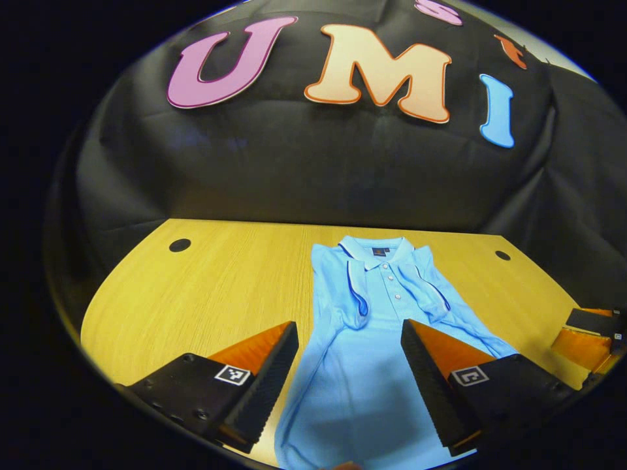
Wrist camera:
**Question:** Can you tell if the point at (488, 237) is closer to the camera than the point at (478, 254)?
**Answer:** no

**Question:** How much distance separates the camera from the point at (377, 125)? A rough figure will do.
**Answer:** 36 centimeters

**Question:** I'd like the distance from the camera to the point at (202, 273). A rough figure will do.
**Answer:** 31 centimeters

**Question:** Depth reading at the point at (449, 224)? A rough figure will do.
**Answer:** 49 centimeters

